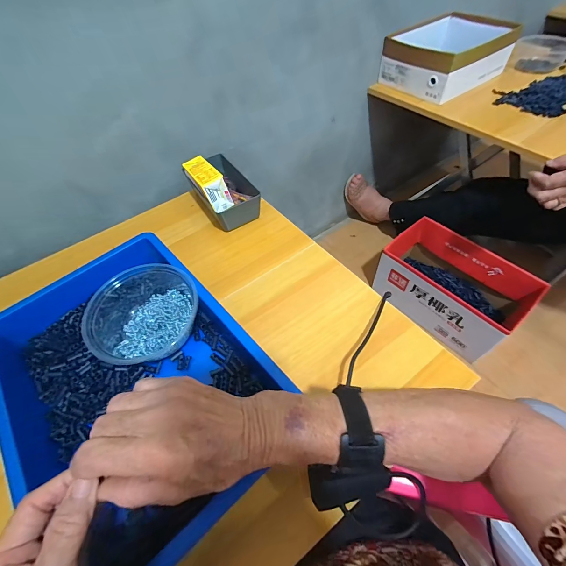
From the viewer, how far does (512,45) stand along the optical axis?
787 millimetres

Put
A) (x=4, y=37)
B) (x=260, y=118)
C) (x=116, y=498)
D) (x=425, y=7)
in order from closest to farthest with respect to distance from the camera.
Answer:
1. (x=116, y=498)
2. (x=4, y=37)
3. (x=260, y=118)
4. (x=425, y=7)

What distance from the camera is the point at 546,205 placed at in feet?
1.882

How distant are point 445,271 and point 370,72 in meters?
0.647

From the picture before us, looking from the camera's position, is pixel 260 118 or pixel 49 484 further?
pixel 260 118

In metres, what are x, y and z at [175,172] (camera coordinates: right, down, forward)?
(-0.242, -0.249, 0.658)

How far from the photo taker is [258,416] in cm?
22.9

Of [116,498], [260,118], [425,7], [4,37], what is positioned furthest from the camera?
[425,7]

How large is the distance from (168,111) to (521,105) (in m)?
0.822

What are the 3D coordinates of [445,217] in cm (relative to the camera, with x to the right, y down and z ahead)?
(53.1, -21.3, 95.1)

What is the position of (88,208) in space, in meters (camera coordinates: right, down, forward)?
(-0.405, -0.156, 0.608)

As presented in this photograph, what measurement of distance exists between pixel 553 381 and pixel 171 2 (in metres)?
1.231

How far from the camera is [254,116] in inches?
26.76

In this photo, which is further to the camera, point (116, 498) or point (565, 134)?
point (565, 134)

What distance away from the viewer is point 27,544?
189 millimetres

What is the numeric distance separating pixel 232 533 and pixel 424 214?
992 mm

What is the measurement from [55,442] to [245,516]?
21.8 centimetres

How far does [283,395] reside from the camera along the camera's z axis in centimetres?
25.0

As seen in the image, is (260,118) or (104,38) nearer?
(104,38)

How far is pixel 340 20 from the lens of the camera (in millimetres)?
665

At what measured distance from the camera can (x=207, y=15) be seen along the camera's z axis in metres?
0.525

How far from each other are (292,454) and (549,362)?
971 mm

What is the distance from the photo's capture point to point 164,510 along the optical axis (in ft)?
0.889
